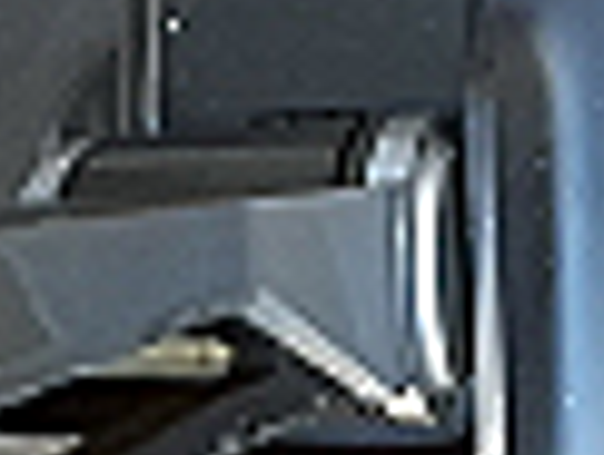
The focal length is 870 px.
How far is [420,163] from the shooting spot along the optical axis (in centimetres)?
31.7

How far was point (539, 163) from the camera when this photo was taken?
363 millimetres

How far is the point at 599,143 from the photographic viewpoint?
35.5 centimetres

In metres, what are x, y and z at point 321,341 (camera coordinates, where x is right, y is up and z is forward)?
(0.007, -0.037, 0.279)

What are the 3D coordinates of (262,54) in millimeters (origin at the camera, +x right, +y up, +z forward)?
(-20, 91, 460)

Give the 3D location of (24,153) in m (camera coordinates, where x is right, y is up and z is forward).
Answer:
(-0.153, 0.041, 0.498)

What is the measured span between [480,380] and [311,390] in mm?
91

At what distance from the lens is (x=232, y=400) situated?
0.280 m

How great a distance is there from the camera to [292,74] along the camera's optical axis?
0.453 meters

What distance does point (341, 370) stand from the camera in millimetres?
297

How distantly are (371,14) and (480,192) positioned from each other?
124 mm

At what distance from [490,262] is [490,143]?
0.050 meters

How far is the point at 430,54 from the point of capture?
41.7cm

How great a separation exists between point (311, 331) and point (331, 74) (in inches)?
7.97

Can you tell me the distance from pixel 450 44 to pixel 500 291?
12.7 centimetres

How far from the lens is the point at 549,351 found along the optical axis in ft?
1.181

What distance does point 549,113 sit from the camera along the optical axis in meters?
0.363
